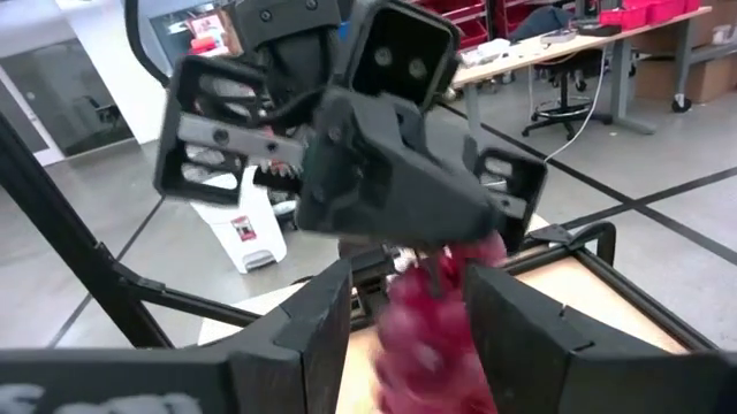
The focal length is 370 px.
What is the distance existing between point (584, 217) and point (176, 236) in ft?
9.941

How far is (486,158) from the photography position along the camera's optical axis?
195 millimetres

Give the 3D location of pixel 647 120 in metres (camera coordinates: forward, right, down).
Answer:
(2.872, 2.168, -0.695)

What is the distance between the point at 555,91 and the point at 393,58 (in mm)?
3879

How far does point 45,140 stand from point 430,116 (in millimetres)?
6223

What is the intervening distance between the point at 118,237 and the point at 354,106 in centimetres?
389.6

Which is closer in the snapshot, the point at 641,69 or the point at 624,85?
the point at 624,85

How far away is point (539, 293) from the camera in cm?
8.0

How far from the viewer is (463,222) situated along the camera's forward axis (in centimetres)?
10.0

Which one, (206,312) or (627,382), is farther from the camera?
(206,312)

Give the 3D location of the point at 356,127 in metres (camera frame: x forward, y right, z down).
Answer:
(0.138, -0.005, -0.030)

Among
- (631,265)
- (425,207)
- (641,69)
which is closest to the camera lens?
(425,207)

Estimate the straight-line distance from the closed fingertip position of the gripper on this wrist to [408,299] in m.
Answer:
0.015

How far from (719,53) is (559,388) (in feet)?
12.731

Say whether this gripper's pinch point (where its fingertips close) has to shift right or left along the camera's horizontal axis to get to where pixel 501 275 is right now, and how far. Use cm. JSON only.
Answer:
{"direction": "right", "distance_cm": 2.2}

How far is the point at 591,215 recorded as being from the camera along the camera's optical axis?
207.0cm

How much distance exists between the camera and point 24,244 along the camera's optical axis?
3.816 meters

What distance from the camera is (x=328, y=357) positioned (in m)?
0.074

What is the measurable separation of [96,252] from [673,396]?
606 millimetres

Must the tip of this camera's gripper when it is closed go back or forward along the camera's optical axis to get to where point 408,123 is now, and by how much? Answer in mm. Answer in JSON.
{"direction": "forward", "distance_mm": 52}

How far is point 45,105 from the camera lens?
14.948 feet

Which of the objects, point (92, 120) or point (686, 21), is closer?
point (686, 21)

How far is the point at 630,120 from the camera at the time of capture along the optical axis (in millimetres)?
2842

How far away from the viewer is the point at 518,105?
3.820 m

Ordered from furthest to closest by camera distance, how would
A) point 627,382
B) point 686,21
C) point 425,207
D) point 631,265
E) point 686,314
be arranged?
point 686,21, point 631,265, point 686,314, point 425,207, point 627,382

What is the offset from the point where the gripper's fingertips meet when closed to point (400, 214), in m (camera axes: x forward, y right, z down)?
(0.010, -0.001, -0.017)

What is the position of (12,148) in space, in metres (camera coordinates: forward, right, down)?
(0.424, -0.412, -0.069)
